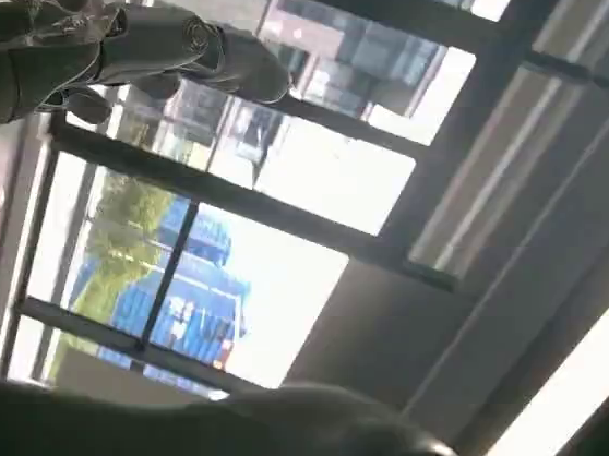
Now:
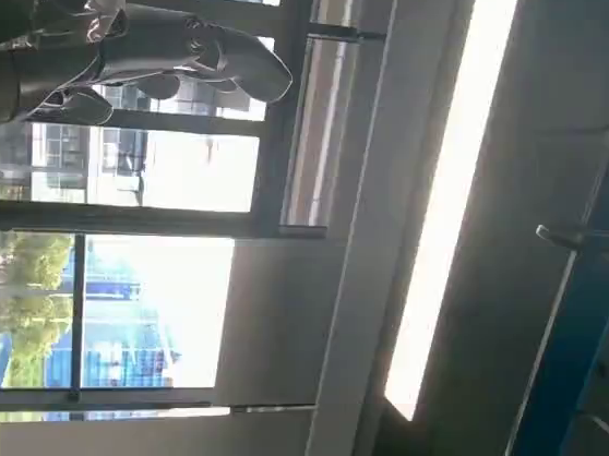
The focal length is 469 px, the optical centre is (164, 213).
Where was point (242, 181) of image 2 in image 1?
[380, 202]
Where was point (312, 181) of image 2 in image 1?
[460, 226]
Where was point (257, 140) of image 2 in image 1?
[411, 162]
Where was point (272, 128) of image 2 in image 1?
[436, 156]
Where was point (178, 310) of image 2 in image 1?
[265, 305]
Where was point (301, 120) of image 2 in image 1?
[473, 157]
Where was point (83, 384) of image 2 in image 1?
[151, 337]
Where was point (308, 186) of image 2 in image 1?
[453, 229]
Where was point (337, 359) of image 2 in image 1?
[416, 418]
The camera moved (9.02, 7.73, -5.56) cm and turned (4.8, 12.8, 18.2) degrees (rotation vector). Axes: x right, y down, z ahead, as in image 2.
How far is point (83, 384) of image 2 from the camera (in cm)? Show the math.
In image 1: (151, 337)
Lens distortion: small
Corrected for the turn = (151, 337) rotated by (-4.8, -12.8, -18.2) degrees = (92, 398)
Parallax in y = 398 - 384 = 14 px
Pixels from centre = 398 - 213 = 185 px
Depth = (focal length × move down - pixels from centre × move ahead) / parallax = (469 × 7.73 - 185 × (-5.56)) / 14 = (3625.37 - (-1028.6)) / 14 = 4653.97 / 14 = 332.4 cm
